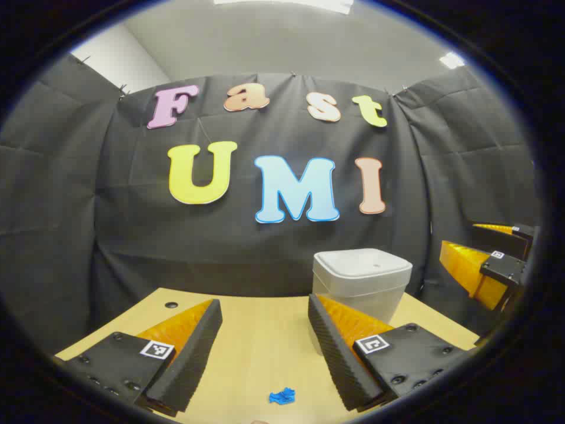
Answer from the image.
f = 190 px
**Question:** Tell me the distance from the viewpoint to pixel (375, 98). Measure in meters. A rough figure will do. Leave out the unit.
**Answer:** 1.10

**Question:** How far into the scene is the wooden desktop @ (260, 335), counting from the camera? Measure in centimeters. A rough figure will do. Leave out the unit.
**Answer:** 51

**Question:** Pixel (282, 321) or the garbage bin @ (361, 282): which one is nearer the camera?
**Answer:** garbage bin @ (361, 282)

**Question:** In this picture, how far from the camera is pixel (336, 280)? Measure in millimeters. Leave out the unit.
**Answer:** 379

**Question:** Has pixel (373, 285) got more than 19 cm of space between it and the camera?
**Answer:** yes

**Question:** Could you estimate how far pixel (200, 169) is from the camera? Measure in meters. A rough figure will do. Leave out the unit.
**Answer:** 0.86

